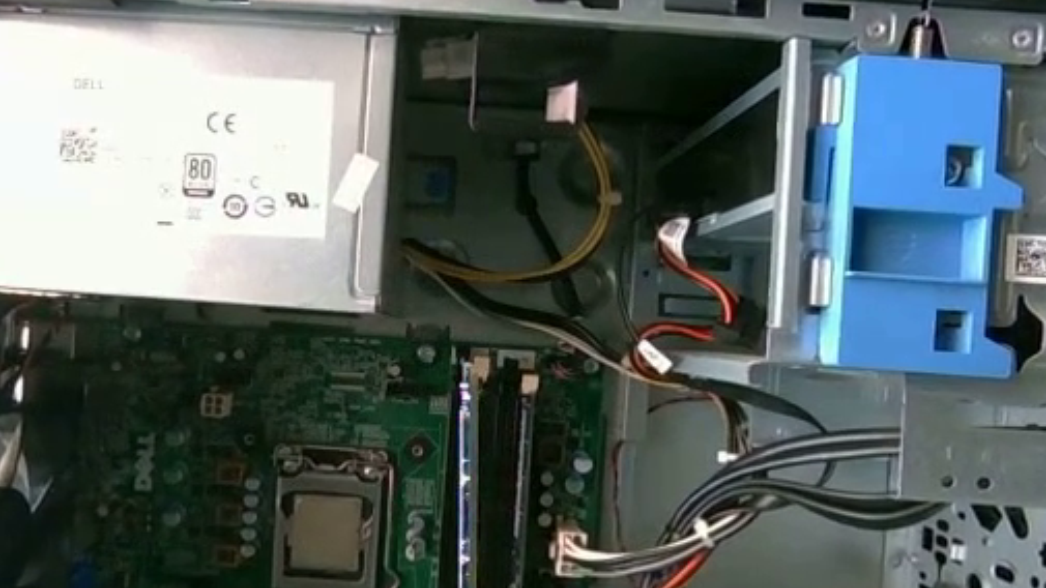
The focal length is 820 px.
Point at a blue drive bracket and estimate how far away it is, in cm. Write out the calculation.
Pixel: (916, 191)
Opposite edges: (906, 371), (922, 61)
Size in pixels = sqrt((922 - 906)**2 + (371 - 61)**2) = 310 px
Real size ~ 8.0 cm
Distance from the camera = focal length * real size / size in pixels = 820 * 8.0 / 310 = 21.2 cm
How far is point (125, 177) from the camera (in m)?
0.224
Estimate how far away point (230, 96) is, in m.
0.223
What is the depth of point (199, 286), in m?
0.224
